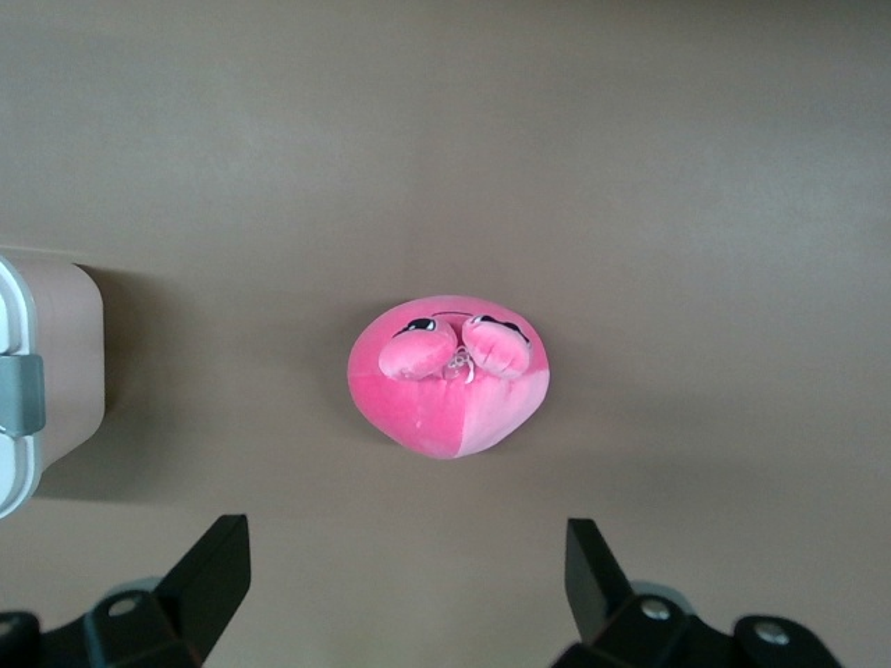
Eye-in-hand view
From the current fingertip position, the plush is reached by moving 1.4 cm right, 0.3 cm up and 25.0 cm forward.
